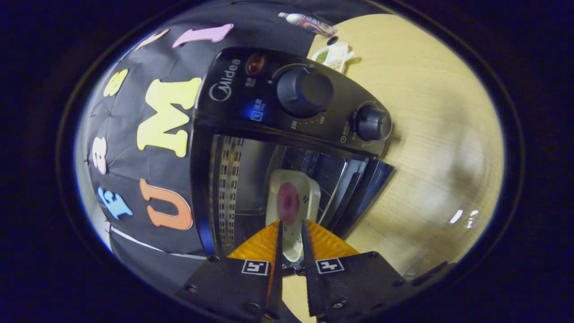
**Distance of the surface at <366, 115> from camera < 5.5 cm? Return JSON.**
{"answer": false}

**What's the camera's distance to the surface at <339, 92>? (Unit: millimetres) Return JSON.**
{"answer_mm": 92}

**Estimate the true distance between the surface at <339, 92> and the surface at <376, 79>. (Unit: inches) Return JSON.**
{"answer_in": 6.0}

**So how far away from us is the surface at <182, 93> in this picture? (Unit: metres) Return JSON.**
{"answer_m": 0.372}

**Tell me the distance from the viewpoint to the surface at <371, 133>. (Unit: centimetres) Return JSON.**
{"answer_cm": 10.7}

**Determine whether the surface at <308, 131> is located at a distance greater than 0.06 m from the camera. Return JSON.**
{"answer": true}

